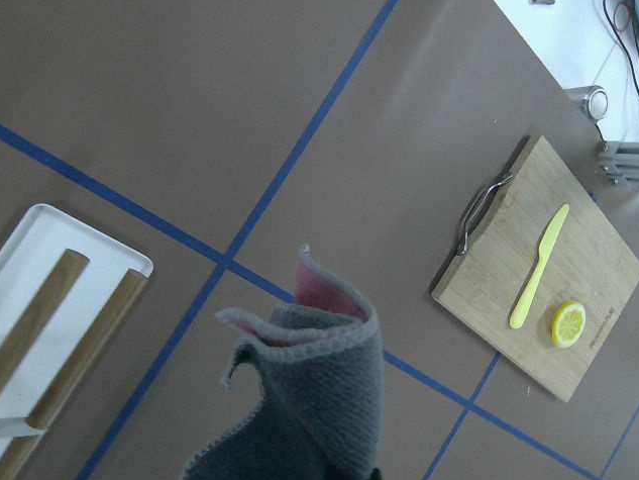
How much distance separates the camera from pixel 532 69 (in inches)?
22.34

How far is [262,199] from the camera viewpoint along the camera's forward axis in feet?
1.48

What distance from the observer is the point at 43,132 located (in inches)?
14.37

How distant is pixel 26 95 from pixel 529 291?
0.58 m

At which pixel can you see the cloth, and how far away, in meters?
(311, 401), 0.147 meters

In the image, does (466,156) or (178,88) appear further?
(466,156)

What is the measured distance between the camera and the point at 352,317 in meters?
0.17

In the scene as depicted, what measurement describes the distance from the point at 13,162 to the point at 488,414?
626 mm

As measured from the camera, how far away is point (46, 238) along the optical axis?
378mm

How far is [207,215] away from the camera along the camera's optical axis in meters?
0.43

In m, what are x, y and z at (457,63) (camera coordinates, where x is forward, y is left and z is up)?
(0.519, -0.153, 0.195)

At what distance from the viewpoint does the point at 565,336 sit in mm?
632

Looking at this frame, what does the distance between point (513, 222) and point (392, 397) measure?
0.26 m

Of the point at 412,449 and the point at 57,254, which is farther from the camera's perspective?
the point at 412,449

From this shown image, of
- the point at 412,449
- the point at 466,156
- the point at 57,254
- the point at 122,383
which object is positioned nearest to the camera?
the point at 57,254

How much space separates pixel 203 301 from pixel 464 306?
31.2cm

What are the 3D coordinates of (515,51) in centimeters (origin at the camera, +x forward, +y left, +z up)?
(55.1, -23.0, 22.1)

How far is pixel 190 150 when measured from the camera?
16.31 inches
